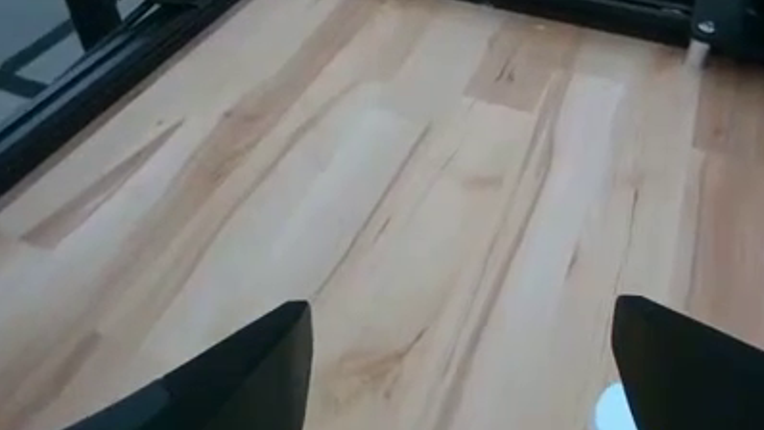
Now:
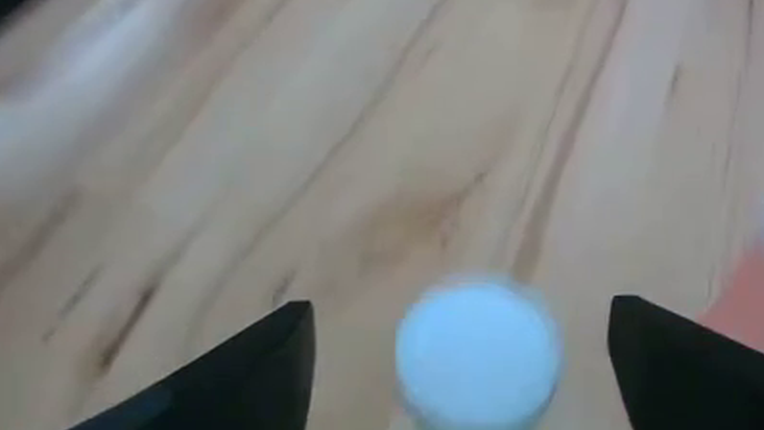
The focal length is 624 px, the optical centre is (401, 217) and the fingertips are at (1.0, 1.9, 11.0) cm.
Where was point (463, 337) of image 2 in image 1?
out of view
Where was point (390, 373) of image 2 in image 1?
out of view
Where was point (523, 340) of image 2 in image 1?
out of view
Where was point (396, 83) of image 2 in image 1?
[357, 249]
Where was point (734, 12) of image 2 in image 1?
[623, 203]
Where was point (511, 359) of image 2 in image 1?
out of view
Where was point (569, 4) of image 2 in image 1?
[497, 186]
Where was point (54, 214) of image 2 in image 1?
[75, 354]
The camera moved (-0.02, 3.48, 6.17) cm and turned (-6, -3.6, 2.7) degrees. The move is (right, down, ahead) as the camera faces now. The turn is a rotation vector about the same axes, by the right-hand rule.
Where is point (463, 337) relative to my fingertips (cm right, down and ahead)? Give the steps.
Match in image 1: out of view, so can't triangulate
Depth ≈ 9.8 cm
Right of the camera = (x - centre x) * depth / focal length = (463 - 401) * 9.8 / 624 = 1.0 cm
Down from the camera = (y - centre y) * depth / focal length = (337 - 217) * 9.8 / 624 = 1.9 cm
From the fingertips = (right, down, depth) - fingertips = (1.0, 1.9, 9.8) - (1.0, 1.9, 11.0) = (0.0, 0.0, -1.2) cm
Between the fingers? yes
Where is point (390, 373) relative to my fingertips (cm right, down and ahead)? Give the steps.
Match in image 1: out of view, so can't triangulate
Depth ≈ 16.2 cm
Right of the camera = (x - centre x) * depth / focal length = (390 - 401) * 16.2 / 624 = -0.3 cm
Down from the camera = (y - centre y) * depth / focal length = (373 - 217) * 16.2 / 624 = 4.0 cm
From the fingertips = (right, down, depth) - fingertips = (-0.3, 4.0, 16.2) - (1.0, 1.9, 11.0) = (-1.3, 2.1, 5.2) cm
Between the fingers? no
